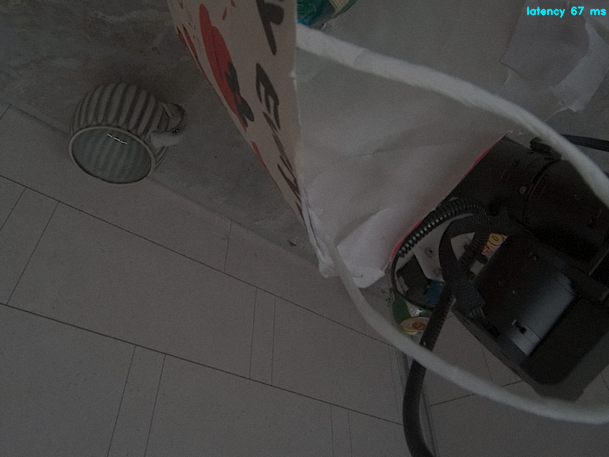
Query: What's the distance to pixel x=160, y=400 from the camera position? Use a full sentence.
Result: The estimated depth of pixel x=160, y=400 from the camera is 0.472 m.
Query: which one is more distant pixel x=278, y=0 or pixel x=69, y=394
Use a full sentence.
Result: As for pixel x=278, y=0 and pixel x=69, y=394, the farther away is pixel x=69, y=394.
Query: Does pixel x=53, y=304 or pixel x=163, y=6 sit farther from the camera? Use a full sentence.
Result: Looking at pixel x=53, y=304 and pixel x=163, y=6, the one further back is pixel x=53, y=304.
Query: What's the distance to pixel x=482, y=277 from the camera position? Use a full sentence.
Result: Pixel x=482, y=277 has a depth from the camera of 0.212 m.
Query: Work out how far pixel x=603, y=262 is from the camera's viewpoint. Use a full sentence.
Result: Seen from the camera, pixel x=603, y=262 lies at a depth of 0.194 m.
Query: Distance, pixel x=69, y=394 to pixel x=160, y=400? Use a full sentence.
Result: The estimated distance from pixel x=160, y=400 to pixel x=69, y=394 is 0.095 m.
